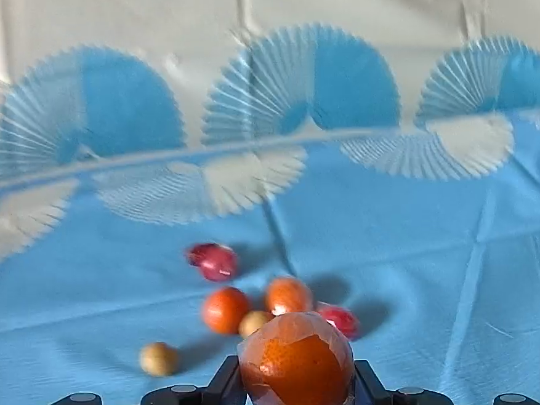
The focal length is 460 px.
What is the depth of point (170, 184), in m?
0.528
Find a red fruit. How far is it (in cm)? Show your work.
Location: (215, 261)
Opposite edges: (211, 243), (211, 280)
Size in the image = 280 - 243 = 37 px
Actual size ≈ 3.3 cm
Distance from the camera = focal length · actual size / size in the image = 460 · 3.3 / 37 = 41.0 cm
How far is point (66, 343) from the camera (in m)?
0.344
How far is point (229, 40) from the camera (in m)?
0.519
